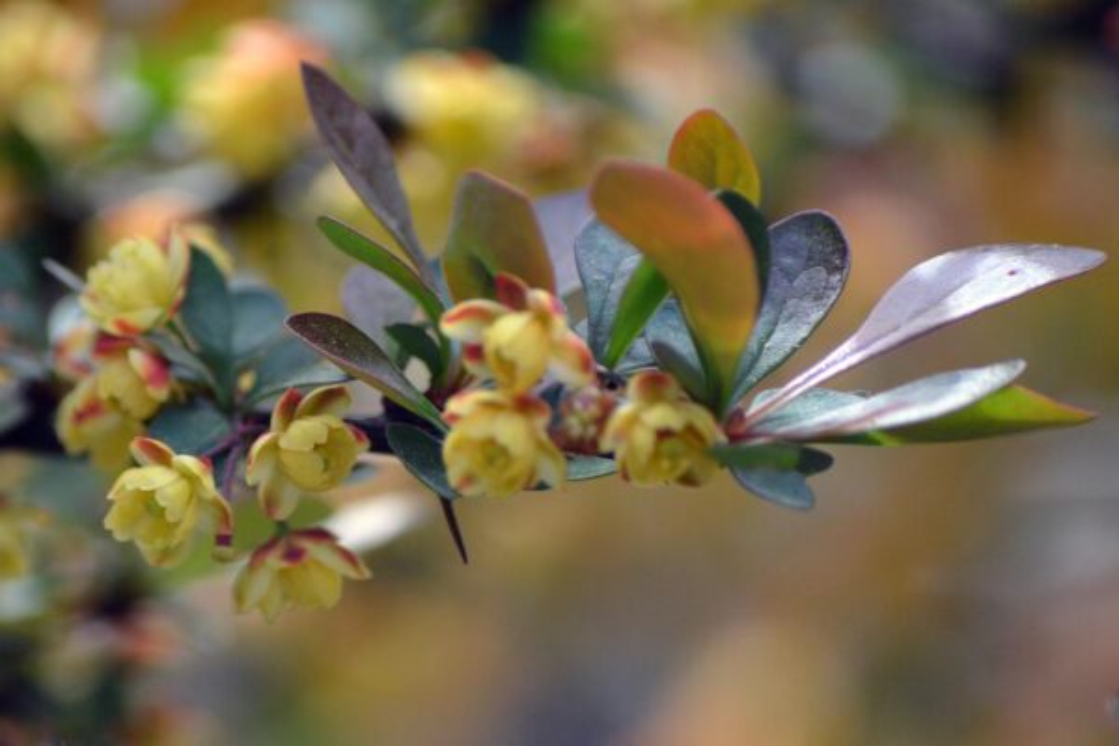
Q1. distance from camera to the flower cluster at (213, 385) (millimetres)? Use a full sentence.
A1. From the viewpoint of this photo, the flower cluster at (213, 385) is 165 millimetres away.

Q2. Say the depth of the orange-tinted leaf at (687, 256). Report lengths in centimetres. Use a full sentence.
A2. The estimated depth of the orange-tinted leaf at (687, 256) from the camera is 13.7 centimetres.

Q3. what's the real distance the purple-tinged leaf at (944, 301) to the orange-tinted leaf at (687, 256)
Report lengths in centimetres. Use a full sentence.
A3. The 3D distance between the purple-tinged leaf at (944, 301) and the orange-tinted leaf at (687, 256) comes to 1.9 centimetres.

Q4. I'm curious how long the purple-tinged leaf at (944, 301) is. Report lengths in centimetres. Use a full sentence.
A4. Along its longest axis, the purple-tinged leaf at (944, 301) measures 2.6 centimetres.

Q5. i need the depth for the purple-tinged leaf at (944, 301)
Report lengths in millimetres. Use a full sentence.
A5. Looking through the camera, the purple-tinged leaf at (944, 301) is about 143 millimetres away.

